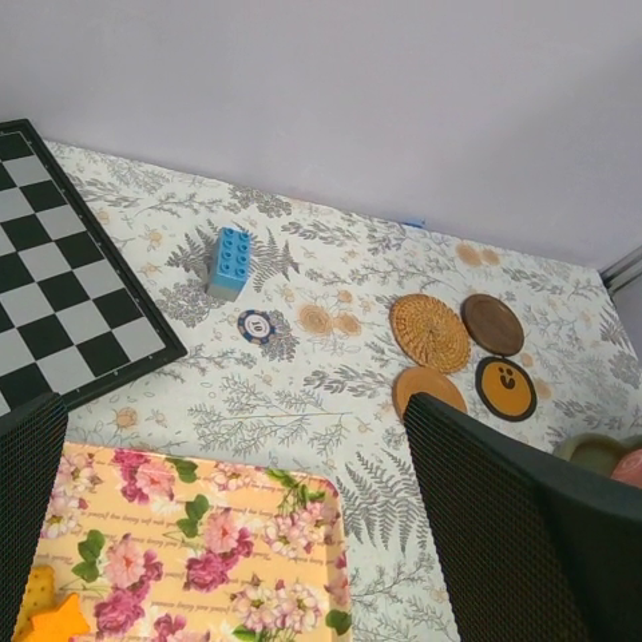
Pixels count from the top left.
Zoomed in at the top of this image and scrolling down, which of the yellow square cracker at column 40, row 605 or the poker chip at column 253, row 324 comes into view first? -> the poker chip
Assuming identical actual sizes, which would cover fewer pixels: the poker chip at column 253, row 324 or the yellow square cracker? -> the poker chip
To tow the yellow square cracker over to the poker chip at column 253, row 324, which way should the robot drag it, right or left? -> right
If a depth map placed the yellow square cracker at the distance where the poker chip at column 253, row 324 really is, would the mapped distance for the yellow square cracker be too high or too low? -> too high
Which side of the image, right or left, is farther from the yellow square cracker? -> right
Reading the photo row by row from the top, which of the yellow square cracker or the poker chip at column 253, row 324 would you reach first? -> the poker chip
